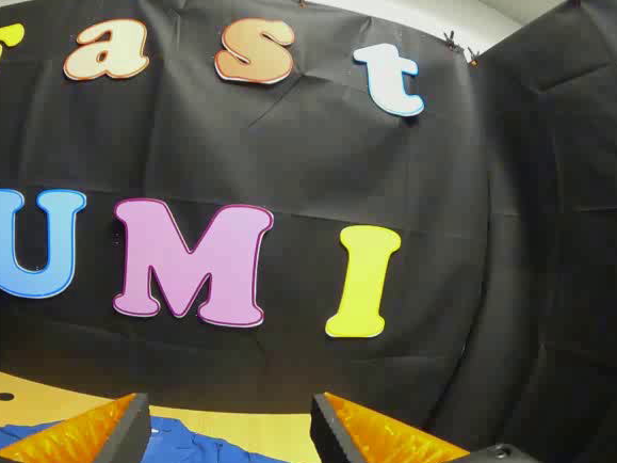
**Tell me the distance between the camera and point (470, 237). I need it in cm.**
102.4

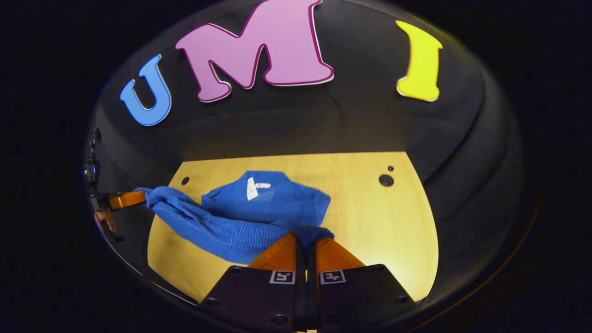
**Tell me the distance between the camera and the garment @ (259, 203). I need it in cm.**
45.6

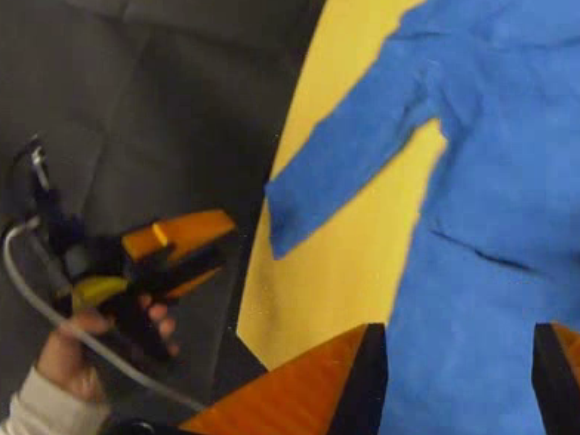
**Tell me the distance between the camera and point (506, 247). I need it in cm.**
28.3

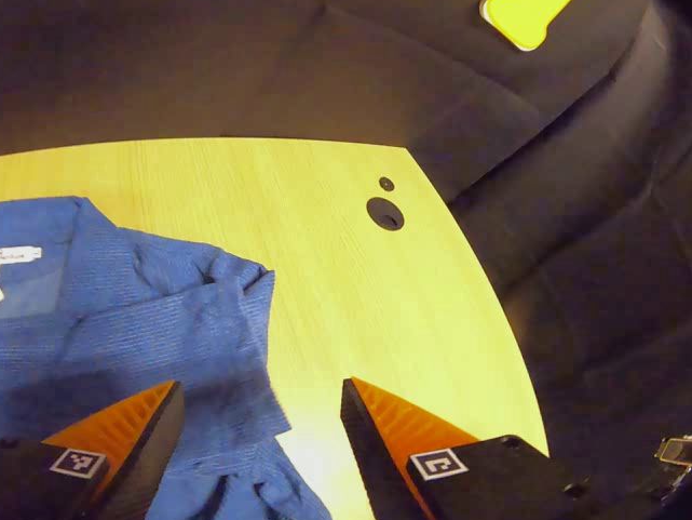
**Tell me the distance between the camera and the garment @ (58, 346). I need it in cm.**
17.2

